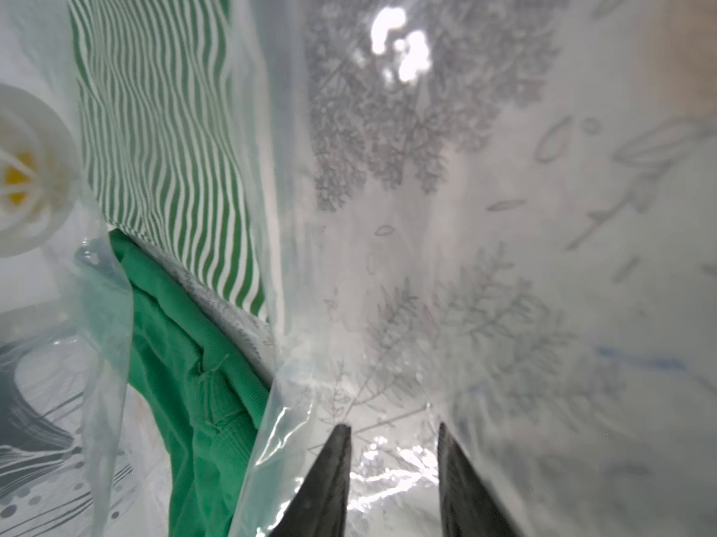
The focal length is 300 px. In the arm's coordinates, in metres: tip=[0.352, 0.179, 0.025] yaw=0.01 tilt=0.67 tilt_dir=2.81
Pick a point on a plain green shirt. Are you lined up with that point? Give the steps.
Plain green shirt: at (190, 372)
Spot straight below the gripper: (416, 417)
Offset right in the image ≈ -0.156 m
Offset up in the image ≈ -0.035 m, after correcting for the viewing angle (in raw pixels, the point is above the landing spot)
Image right, in the arm's axes = (cos(yaw), sin(yaw)) = (cos(0.01), sin(0.01)) = (1.000, 0.010)
Image up, in the arm's axes = (-sin(yaw), cos(yaw)) = (-0.010, 1.000)
Move = offset right × image right + offset up × image up = -0.156 × (1.000, 0.010) + (-0.035) × (-0.010, 1.000) = (-0.156, -0.037) m
Target = tip + move = (0.352, 0.179) + (-0.156, -0.037) = (0.196, 0.142) m
Length of the move = √((-0.156)² + (-0.037)²) = 0.160 m
Lined up (within 0.02 m)? 0.160 ≥ 0.02, so no
